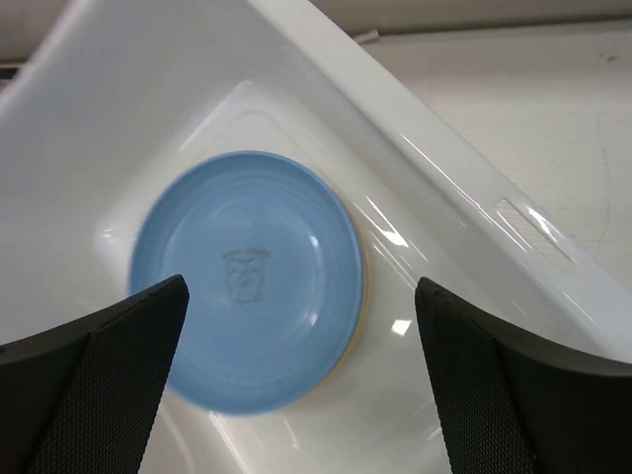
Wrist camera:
Estimate the distance between the camera and point (445, 88). (in inches) Roughly is fine.
=> 13 inches
If I'm looking through this camera, how far away is point (256, 184) in inches? Roughly is fine.
=> 12 inches
how far apart point (38, 96) and point (256, 184)
(in inches) Roughly is fine.
=> 7 inches
What is the direct line distance between point (200, 153) and point (445, 88) in inches? Roughly is fine.
=> 9 inches
Find the depth of point (254, 113). (in inches) Roughly is fine.
=> 15 inches
Quick one: depth of point (38, 96) in inches? Roughly is fine.
=> 11 inches
Determine the distance from point (583, 318) to point (254, 113). (in inches) Roughly is fine.
=> 12 inches
